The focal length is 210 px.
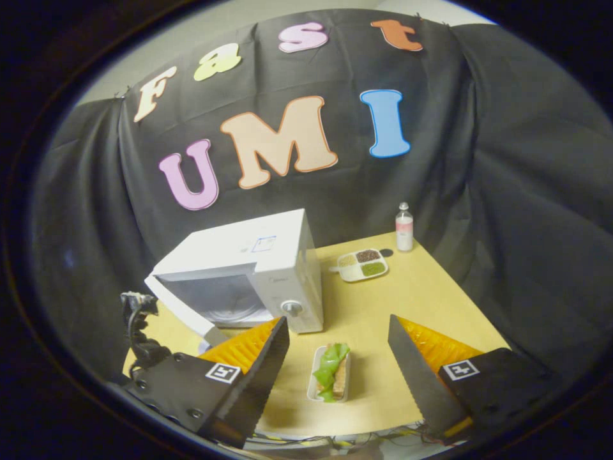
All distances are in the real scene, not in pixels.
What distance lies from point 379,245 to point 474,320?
0.46 m

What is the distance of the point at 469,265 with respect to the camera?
0.73m

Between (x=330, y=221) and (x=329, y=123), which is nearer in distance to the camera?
(x=329, y=123)

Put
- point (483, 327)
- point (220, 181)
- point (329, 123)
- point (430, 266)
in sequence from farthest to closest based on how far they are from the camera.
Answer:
point (220, 181) → point (329, 123) → point (430, 266) → point (483, 327)

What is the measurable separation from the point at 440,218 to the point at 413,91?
61.9 cm

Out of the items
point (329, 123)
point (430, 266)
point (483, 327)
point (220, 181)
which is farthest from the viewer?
point (220, 181)

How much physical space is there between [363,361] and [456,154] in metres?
0.86

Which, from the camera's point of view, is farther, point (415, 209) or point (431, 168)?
point (415, 209)

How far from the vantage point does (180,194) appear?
0.73 m

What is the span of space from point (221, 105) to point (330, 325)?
868 millimetres

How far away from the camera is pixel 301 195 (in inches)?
28.12

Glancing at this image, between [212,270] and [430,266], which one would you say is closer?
[212,270]

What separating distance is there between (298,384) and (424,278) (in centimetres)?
45.1

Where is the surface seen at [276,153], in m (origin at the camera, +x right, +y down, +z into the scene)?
(-0.109, -0.289, 0.639)

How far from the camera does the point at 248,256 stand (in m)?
0.40

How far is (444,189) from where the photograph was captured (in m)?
0.68

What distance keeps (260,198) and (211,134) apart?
0.34 metres

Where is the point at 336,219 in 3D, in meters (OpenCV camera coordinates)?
(0.112, -0.045, 0.753)

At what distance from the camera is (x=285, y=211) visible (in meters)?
0.75

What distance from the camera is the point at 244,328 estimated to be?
1.628ft

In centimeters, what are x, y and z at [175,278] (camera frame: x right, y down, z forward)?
(-33.7, 13.0, 42.1)

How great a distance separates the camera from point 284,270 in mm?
347

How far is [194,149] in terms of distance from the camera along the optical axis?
641 millimetres
